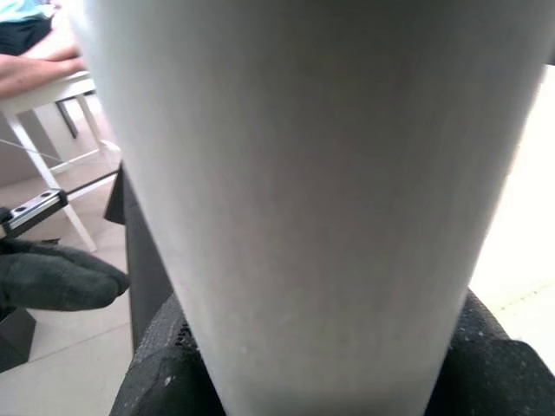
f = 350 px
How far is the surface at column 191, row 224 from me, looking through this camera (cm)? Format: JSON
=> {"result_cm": 4.8}
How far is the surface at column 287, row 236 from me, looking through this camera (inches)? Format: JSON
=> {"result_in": 1.8}
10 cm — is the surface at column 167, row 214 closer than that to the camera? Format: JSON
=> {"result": true}
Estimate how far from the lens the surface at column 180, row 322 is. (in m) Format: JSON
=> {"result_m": 0.066}
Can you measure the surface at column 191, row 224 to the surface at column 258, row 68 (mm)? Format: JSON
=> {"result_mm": 23}
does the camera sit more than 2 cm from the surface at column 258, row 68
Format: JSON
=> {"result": true}
